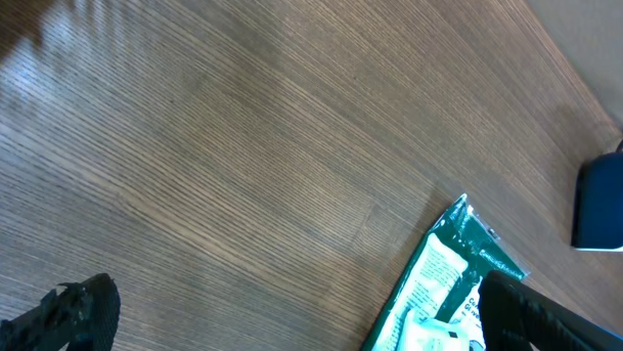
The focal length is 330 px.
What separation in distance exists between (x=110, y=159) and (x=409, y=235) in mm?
239

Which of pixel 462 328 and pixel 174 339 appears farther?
pixel 462 328

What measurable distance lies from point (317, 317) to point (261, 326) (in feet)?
0.149

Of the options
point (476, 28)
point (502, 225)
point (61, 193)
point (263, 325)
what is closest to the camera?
point (61, 193)

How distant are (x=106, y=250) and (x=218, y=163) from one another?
86 mm

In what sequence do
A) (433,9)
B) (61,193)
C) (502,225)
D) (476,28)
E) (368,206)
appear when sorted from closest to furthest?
(61,193), (368,206), (433,9), (476,28), (502,225)

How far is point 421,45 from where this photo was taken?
0.297 m

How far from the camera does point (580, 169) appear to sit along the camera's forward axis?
40.3 cm

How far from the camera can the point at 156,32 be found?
20.8 cm

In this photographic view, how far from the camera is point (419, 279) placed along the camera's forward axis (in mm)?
291

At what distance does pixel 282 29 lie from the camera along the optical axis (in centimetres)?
24.3

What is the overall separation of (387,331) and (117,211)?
221mm

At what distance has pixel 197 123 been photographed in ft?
0.722

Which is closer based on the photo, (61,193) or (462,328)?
(61,193)

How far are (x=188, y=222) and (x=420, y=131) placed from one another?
208 millimetres

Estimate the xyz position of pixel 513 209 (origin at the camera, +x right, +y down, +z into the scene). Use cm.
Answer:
(21.4, 3.6, 35.3)

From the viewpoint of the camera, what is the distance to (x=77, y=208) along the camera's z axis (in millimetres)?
193

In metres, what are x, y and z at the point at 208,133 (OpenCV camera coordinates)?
(-0.070, -0.028, 0.223)

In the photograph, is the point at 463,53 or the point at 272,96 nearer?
the point at 272,96

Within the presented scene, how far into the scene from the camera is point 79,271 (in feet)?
0.636

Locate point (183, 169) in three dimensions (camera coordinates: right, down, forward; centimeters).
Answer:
(-8.4, -0.4, 21.7)

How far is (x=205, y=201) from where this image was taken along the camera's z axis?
223mm

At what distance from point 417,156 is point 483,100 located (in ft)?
0.332
